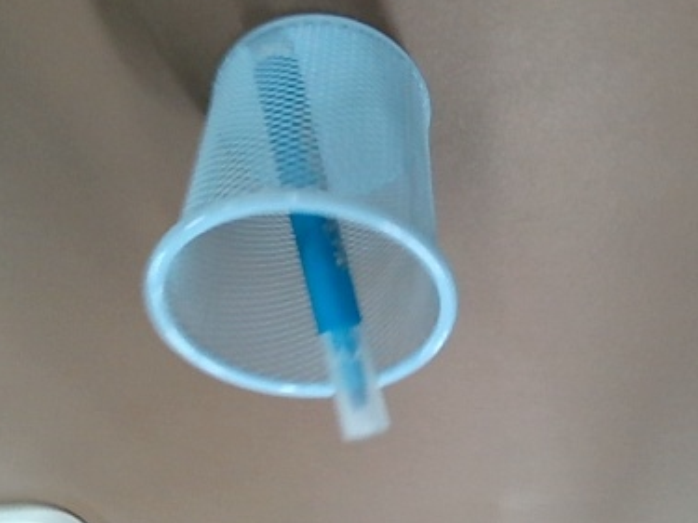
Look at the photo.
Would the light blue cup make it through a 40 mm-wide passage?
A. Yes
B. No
B. No
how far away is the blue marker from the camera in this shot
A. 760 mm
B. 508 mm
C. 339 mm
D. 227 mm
D. 227 mm
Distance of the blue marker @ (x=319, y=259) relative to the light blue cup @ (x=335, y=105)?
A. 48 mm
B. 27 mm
A. 48 mm
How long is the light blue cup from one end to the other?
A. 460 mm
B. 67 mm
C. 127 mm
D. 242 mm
C. 127 mm
